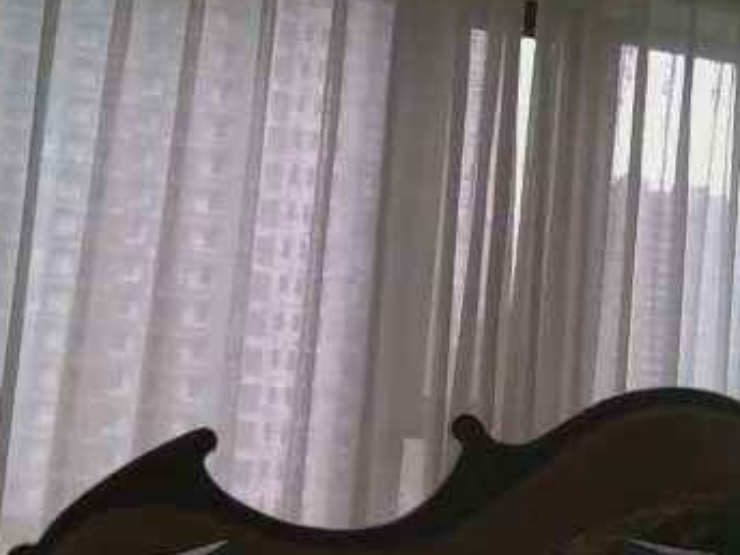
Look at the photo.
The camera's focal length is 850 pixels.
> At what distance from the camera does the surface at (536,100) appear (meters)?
about 2.5 m
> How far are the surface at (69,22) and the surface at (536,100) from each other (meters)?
about 1.3 m
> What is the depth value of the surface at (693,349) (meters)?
about 2.5 m
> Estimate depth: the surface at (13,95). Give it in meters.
about 2.2 m
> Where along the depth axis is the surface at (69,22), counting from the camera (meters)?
about 2.3 m
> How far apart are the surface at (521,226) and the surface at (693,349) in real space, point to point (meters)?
about 0.6 m
